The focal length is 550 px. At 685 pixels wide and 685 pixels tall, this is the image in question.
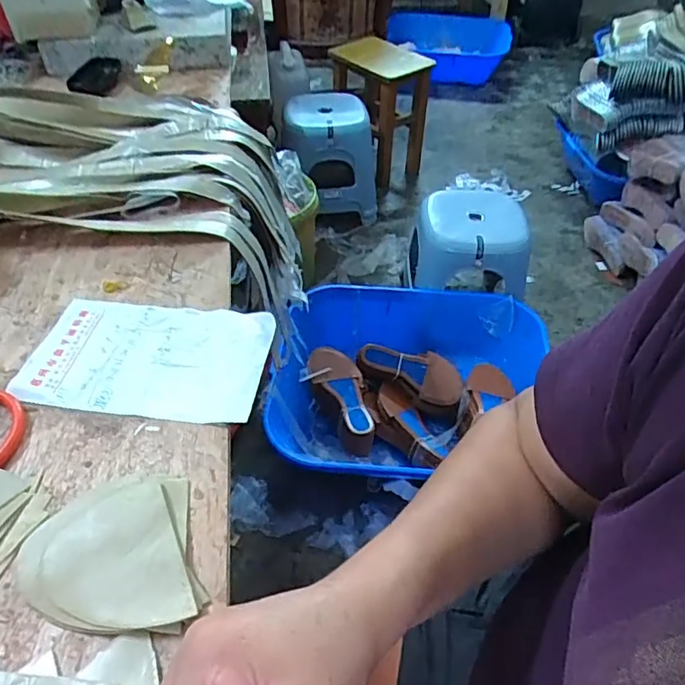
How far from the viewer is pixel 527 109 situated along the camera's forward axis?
2.188m

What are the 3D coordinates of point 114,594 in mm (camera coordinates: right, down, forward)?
(-141, 157, 339)

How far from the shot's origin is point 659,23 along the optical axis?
57.86 inches

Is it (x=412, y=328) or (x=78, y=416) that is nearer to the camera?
(x=78, y=416)

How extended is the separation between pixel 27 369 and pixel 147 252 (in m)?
0.180

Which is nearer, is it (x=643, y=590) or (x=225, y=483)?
(x=643, y=590)

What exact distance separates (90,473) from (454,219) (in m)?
1.096

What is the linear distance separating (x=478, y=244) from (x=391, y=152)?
3.095 feet

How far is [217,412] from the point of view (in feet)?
1.461

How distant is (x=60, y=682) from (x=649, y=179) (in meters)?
1.614

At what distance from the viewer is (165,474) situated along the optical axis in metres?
0.408

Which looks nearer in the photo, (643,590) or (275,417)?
(643,590)

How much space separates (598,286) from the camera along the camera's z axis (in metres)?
1.549

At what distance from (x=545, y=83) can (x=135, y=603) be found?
2582 mm

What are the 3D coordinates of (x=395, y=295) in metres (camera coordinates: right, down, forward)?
(0.130, -0.116, 1.346)

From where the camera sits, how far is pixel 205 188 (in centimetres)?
66.2

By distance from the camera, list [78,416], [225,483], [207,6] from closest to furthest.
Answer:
1. [225,483]
2. [78,416]
3. [207,6]

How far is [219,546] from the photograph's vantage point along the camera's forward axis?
373mm

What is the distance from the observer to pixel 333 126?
5.451 feet

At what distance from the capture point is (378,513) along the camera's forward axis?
112.0 centimetres

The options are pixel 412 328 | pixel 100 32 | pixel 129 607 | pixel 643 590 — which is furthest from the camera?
pixel 412 328

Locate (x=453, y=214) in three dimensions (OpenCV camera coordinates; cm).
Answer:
(27.0, -31.3, 133.4)

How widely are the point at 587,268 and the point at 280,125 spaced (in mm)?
1049
